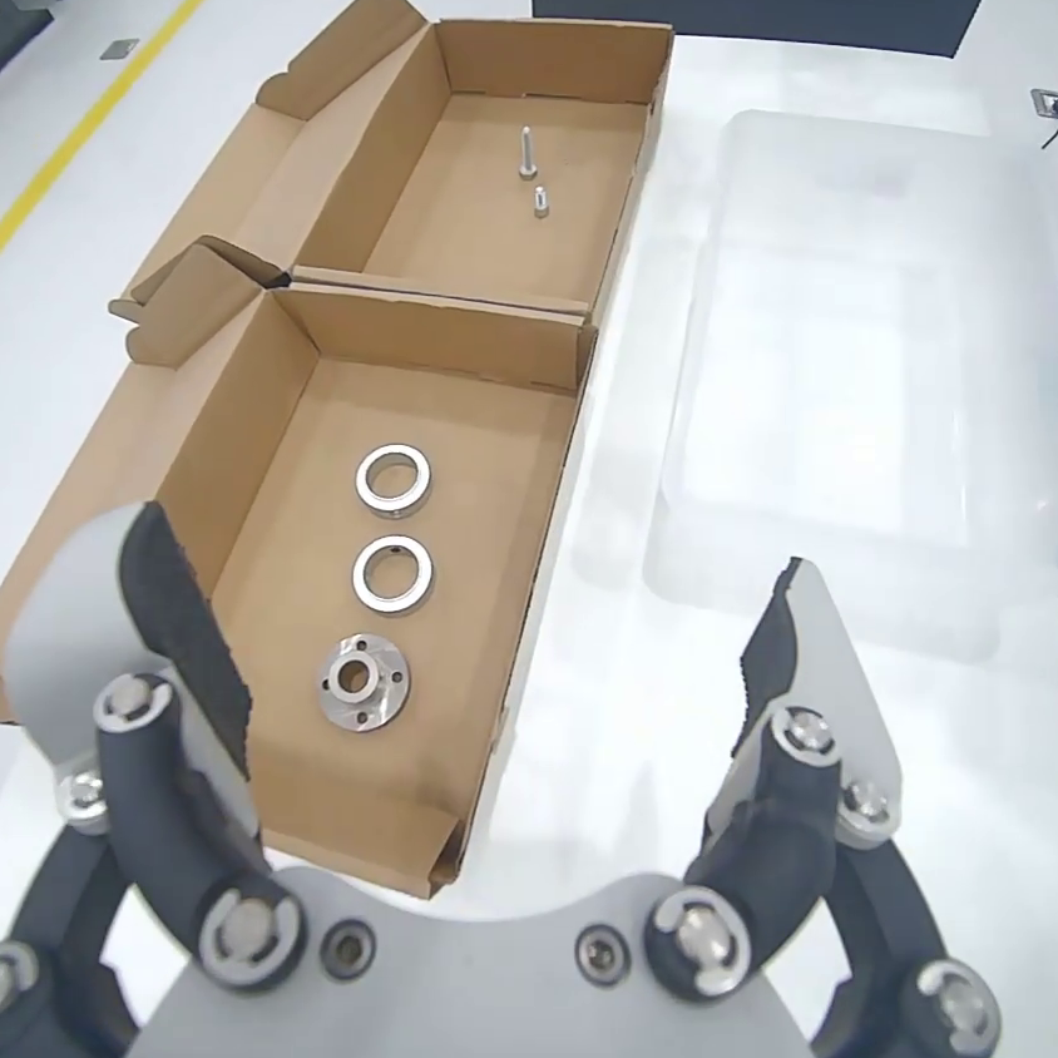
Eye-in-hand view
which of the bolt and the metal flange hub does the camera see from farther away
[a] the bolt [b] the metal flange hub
[a] the bolt
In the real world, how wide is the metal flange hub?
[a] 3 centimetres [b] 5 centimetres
[b] 5 centimetres
